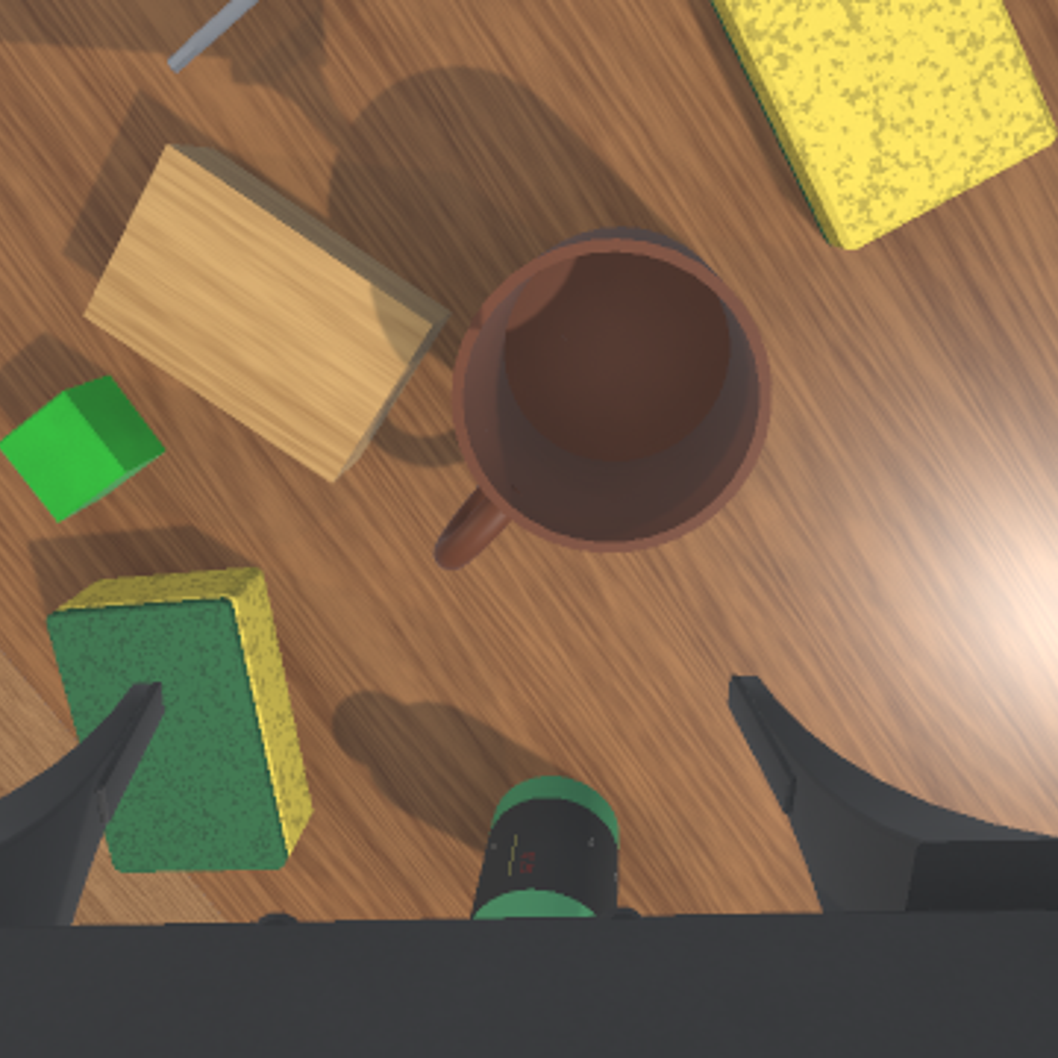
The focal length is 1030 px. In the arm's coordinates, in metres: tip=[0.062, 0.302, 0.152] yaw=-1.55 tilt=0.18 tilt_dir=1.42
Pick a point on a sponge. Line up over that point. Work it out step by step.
Sponge: at (889, 101)
Spot straight below the gripper: (516, 510)
Gap right in the picture ≈ 0.094 m
Gap up in the picture ≈ 0.102 m
Picture right, in the arm's axes = (cos(yaw), sin(yaw)) = (cos(-1.55), sin(-1.55)) = (0.021, -1.000)
Picture up, in the arm's axes = (-sin(yaw), cos(yaw)) = (1.000, 0.021)
Move = gap right × picture right + gap up × picture up = 0.094 × (0.021, -1.000) + 0.102 × (1.000, 0.021) = (0.104, -0.092) m
Goal = tip + move = (0.062, 0.302) + (0.104, -0.092) = (0.166, 0.210) m
Length of the move = √(0.104² + (-0.092)²) = 0.139 m
Lined up before moving (within 0.02 m)? 0.139 ≥ 0.02, so no
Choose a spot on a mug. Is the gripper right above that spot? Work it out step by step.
Mug: at (606, 398)
Spot straight below the gripper: (516, 510)
Gap right in the picture ≈ 0.020 m
Gap up in the picture ≈ 0.015 m
Picture right, in the arm's axes = (cos(yaw), sin(yaw)) = (cos(-1.55), sin(-1.55)) = (0.021, -1.000)
Picture up, in the arm's axes = (-sin(yaw), cos(yaw)) = (1.000, 0.021)
Move = gap right × picture right + gap up × picture up = 0.020 × (0.021, -1.000) + 0.015 × (1.000, 0.021) = (0.015, -0.020) m
Goal = tip + move = (0.062, 0.302) + (0.015, -0.020) = (0.077, 0.282) m
Length of the move = √(0.015² + (-0.020)²) = 0.025 m
Lined up (within 0.02 m)? 0.025 ≥ 0.02, so no
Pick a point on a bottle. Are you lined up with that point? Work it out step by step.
Bottle: at (551, 853)
Spot straight below the gripper: (516, 510)
Gap right in the picture ≈ 0.008 m
Gap up in the picture ≈ -0.133 m
Picture right, in the arm's axes = (cos(yaw), sin(yaw)) = (cos(-1.55), sin(-1.55)) = (0.021, -1.000)
Picture up, in the arm's axes = (-sin(yaw), cos(yaw)) = (1.000, 0.021)
Move = gap right × picture right + gap up × picture up = 0.008 × (0.021, -1.000) + (-0.133) × (1.000, 0.021) = (-0.133, -0.011) m
Goal = tip + move = (0.062, 0.302) + (-0.133, -0.011) = (-0.071, 0.291) m
Length of the move = √((-0.133)² + (-0.011)²) = 0.133 m
Lined up (within 0.02 m)? 0.133 ≥ 0.02, so no
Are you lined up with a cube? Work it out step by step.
Cube: at (80, 448)
Spot straight below the gripper: (516, 510)
Gap right in the picture ≈ -0.153 m
Gap up in the picture ≈ -0.002 m
Picture right, in the arm's axes = (cos(yaw), sin(yaw)) = (cos(-1.55), sin(-1.55)) = (0.021, -1.000)
Picture up, in the arm's axes = (-sin(yaw), cos(yaw)) = (1.000, 0.021)
Move = gap right × picture right + gap up × picture up = -0.153 × (0.021, -1.000) + (-0.002) × (1.000, 0.021) = (-0.005, 0.153) m
Goal = tip + move = (0.062, 0.302) + (-0.005, 0.153) = (0.057, 0.455) m
Length of the move = √((-0.005)² + 0.153²) = 0.153 m
Lined up (within 0.02 m)? 0.153 ≥ 0.02, so no
